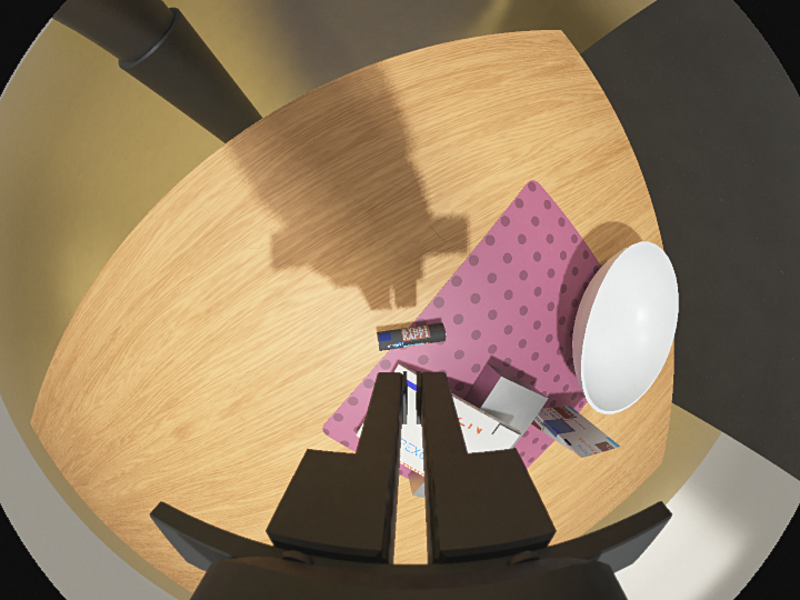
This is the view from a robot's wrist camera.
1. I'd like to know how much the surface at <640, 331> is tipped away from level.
44°
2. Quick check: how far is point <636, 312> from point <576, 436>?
15.6 cm
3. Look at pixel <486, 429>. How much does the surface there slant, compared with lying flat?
23°
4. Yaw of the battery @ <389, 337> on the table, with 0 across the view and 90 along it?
7°
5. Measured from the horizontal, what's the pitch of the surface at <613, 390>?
58°
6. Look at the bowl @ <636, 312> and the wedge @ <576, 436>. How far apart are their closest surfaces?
1.7 cm
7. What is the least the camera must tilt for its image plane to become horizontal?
12°
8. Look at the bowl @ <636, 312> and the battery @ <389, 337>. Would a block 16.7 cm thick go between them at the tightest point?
no
